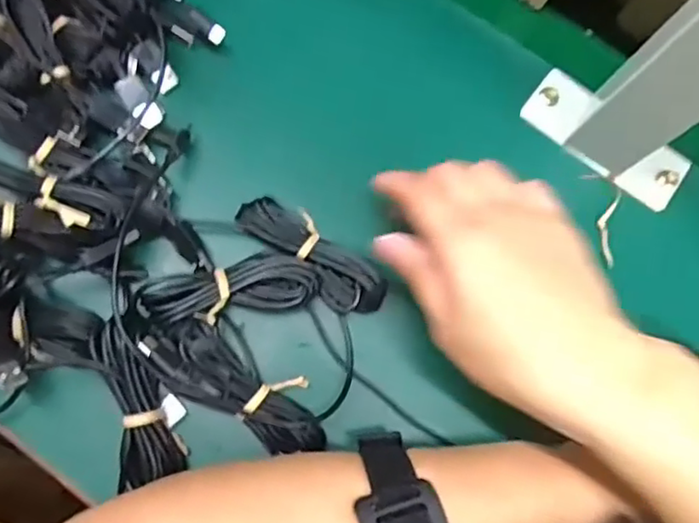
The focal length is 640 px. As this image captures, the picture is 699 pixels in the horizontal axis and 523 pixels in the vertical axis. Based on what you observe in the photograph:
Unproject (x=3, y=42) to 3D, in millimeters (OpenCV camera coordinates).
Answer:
(-181, -115, 323)

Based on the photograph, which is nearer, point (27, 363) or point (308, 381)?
point (27, 363)

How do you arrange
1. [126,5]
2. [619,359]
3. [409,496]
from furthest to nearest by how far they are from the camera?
[126,5]
[409,496]
[619,359]

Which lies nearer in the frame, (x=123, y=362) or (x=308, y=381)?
(x=123, y=362)

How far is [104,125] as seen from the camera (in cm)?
34.4

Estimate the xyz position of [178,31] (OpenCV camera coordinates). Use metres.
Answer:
(-0.100, -0.134, 0.361)

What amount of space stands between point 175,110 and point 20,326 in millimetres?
143

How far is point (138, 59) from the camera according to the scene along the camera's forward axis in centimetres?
35.3

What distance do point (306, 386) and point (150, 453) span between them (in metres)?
0.082

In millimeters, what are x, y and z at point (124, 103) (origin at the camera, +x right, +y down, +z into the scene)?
(-125, -88, 347)

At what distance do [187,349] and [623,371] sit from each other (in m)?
0.194

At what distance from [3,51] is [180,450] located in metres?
0.224

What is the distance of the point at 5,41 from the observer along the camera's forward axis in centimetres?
32.3

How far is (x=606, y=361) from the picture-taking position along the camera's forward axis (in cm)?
23.9

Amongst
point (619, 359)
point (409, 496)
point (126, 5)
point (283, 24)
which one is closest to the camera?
point (619, 359)

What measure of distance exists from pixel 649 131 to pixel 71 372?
1.063 feet

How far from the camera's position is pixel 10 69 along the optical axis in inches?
12.63

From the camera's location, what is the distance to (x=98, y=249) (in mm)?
310

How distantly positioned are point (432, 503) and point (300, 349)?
10.6 cm

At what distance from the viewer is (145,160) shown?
1.141 feet

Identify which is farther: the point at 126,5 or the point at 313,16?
the point at 313,16

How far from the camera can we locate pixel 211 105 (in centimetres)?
37.3

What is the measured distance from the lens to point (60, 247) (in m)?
0.333
